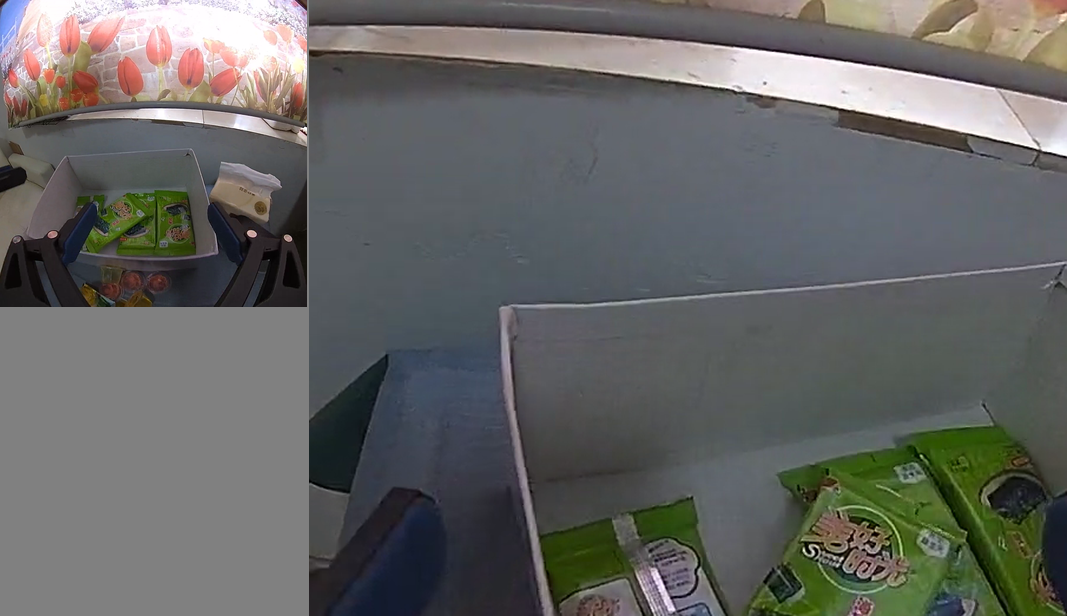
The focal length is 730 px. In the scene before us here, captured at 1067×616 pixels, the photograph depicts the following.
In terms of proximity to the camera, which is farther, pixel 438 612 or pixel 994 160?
pixel 994 160

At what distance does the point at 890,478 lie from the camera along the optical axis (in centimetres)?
35.0

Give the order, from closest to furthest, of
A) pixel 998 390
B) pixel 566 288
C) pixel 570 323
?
pixel 570 323 < pixel 998 390 < pixel 566 288

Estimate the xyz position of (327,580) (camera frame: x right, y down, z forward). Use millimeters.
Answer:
(-48, 36, 83)

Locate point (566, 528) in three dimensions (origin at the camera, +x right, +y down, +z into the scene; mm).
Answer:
(-57, 100, 319)

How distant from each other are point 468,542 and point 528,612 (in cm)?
4.4

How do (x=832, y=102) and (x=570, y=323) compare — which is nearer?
(x=570, y=323)

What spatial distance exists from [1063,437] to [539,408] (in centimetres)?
27.4

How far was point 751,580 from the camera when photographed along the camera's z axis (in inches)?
12.32

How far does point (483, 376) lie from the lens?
0.39m

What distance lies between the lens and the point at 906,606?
28.2 cm

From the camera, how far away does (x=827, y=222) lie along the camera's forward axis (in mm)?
451

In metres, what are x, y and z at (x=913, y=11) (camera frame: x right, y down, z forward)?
(0.116, -0.155, 0.346)

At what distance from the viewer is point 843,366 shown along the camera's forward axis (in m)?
0.34

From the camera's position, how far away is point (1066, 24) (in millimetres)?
354

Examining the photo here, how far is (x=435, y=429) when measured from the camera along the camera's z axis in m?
0.36

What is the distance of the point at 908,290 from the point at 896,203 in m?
0.15

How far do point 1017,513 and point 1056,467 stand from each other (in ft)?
0.14

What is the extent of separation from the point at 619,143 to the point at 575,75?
1.93 inches

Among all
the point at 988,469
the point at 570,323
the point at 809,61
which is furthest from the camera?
the point at 809,61

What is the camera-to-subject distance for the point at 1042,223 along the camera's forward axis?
454 millimetres

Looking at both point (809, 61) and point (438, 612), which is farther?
point (809, 61)

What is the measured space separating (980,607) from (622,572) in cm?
16.6
